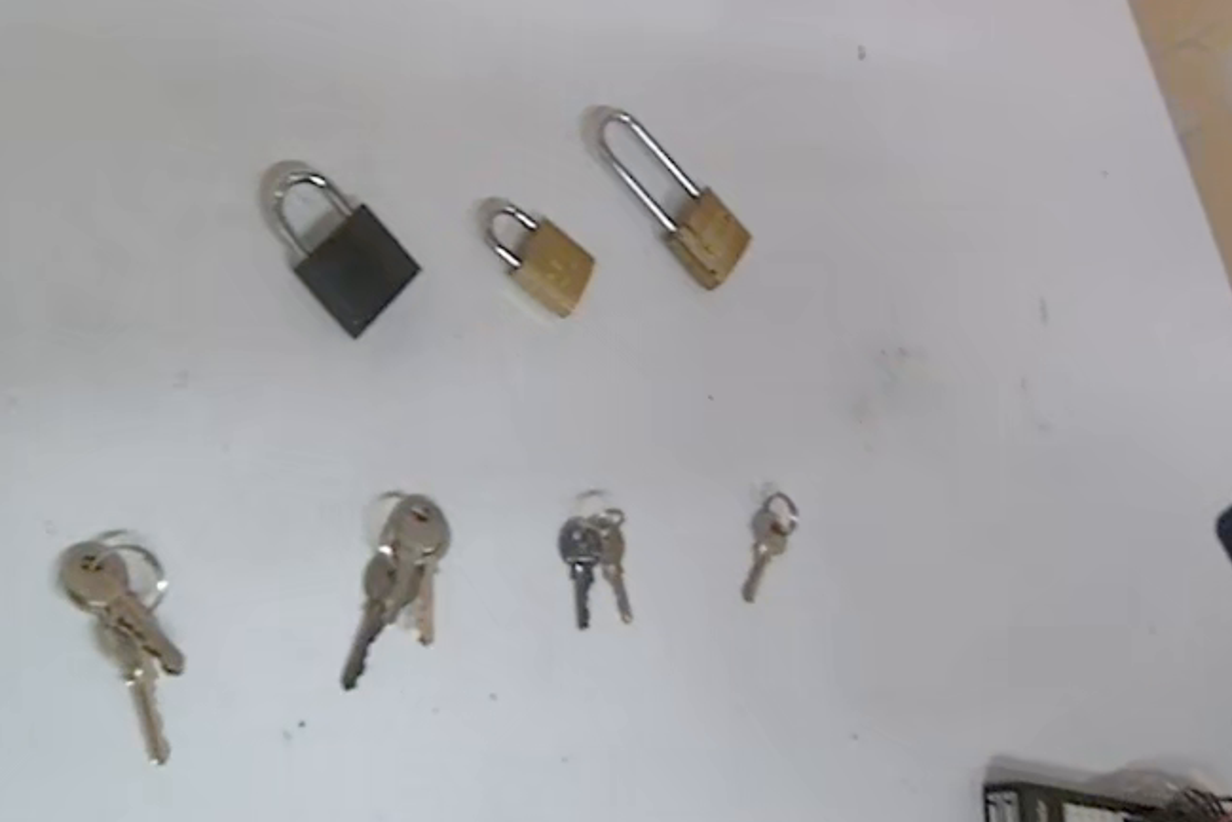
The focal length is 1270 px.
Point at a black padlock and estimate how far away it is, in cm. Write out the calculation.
Location: (352, 264)
Opposite edges: (269, 174), (388, 303)
Apparent size = √((388 − 269)² + (303 − 174)²) = 176 px
Physical size ≈ 5.4 cm
Distance from the camera = focal length × physical size ÷ apparent size = 1270 × 5.4 ÷ 176 = 39.0 cm
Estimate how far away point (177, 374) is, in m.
0.366
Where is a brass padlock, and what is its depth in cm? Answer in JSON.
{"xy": [705, 232], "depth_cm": 47.9}
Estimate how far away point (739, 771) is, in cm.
42.2
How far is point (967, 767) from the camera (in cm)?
47.4
